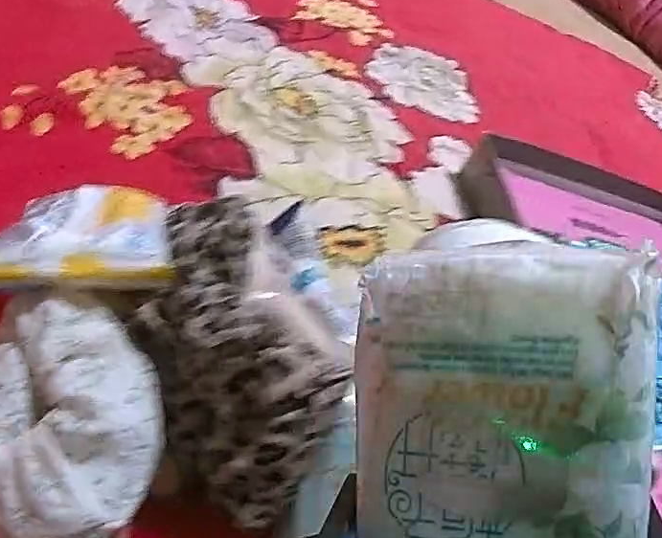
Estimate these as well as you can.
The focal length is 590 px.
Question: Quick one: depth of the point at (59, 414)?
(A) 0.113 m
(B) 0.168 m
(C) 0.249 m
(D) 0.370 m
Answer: (B) 0.168 m

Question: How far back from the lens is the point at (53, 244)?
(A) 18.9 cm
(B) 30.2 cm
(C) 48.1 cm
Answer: (A) 18.9 cm

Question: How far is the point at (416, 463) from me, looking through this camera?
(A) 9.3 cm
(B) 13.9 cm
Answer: (A) 9.3 cm

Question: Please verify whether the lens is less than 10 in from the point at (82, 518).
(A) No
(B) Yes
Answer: (B) Yes

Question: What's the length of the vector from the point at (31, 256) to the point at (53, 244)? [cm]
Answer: 0.9 cm.

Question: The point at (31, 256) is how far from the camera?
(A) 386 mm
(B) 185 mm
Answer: (B) 185 mm

